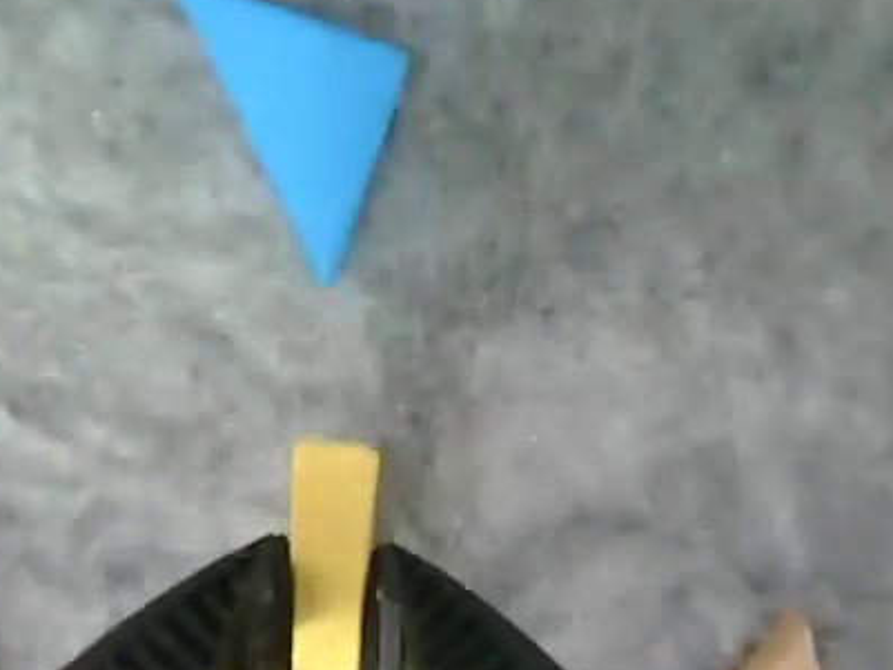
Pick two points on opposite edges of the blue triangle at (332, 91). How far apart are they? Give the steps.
Actual size ≈ 2.5 cm
Opposite edges: (247, 133), (405, 55)
Apparent size = √((405 − 247)² + (133 − 55)²) = 176 px
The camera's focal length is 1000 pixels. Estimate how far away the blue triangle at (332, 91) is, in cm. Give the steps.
Depth = focal length × actual size / apparent size = 1000 × 2.5 / 176 = 14.2 cm
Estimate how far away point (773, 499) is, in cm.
16.7
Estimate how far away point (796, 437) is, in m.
0.16
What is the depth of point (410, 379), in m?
0.16
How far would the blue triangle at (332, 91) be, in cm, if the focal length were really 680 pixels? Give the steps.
Depth = focal length × actual size / apparent size = 680 × 2.5 / 176 = 9.7 cm
